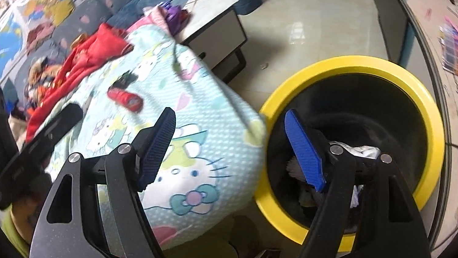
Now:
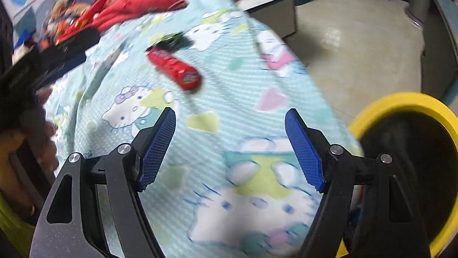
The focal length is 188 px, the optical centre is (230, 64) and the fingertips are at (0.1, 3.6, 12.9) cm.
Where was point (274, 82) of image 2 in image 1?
[185, 88]
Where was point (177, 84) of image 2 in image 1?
[128, 109]
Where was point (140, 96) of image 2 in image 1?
[107, 125]
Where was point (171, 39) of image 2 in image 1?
[121, 78]
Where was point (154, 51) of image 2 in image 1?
[110, 90]
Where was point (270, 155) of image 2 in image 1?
[181, 138]
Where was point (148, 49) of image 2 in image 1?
[107, 90]
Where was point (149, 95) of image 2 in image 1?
[113, 122]
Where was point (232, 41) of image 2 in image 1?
[161, 67]
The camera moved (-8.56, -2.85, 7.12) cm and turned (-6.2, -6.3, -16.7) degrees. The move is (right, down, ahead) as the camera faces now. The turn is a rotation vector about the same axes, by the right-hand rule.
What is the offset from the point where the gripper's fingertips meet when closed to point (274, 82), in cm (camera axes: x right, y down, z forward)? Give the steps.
Match in image 1: (185, 88)
Lens distortion: small
Without the rotation = (185, 88) rotated by (6.2, 6.3, 16.7) degrees = (204, 57)
Parallax in x = 204 − 274 = -70 px
Pixels from centre = 204 − 230 = -26 px
Depth = (focal length × move right − pixels from centre × move ahead) / parallax = (188 × (-8.56) − (-26) × 7.12) / (-70) = (-1609.28 − (-185.12)) / (-70) = -1424.16 / (-70) = 20.3 cm
Right of the camera ≈ 4.9 cm
Down from the camera ≈ 2.1 cm
Offset = (right, down, depth) − fingertips = (4.9, 2.1, 20.3) − (0.1, 3.6, 12.9) = (4.8, -1.5, 7.4) cm
Between the fingers? no
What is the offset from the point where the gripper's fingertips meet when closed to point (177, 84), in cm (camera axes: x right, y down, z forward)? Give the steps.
Match in image 1: (128, 109)
Lens distortion: too large to triangulate
Estimated depth ≈ 22.4 cm
Right of the camera ≈ -6.5 cm
Down from the camera ≈ 2.6 cm
Offset = (right, down, depth) − fingertips = (-6.5, 2.6, 22.4) − (0.1, 3.6, 12.9) = (-6.6, -1.0, 9.5) cm
Between the fingers? no
